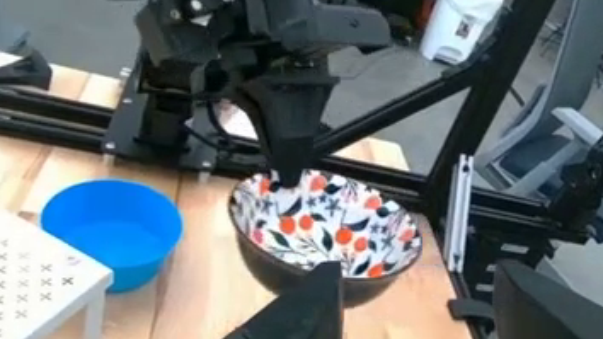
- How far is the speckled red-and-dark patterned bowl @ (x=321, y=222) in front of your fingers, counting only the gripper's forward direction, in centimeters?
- Close to 25.8 centimetres.
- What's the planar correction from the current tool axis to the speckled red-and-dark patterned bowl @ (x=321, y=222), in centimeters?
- Shift 4.7 centimetres left and 9.4 centimetres down.
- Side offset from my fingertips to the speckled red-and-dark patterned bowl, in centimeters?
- Roughly 4.7 centimetres left.
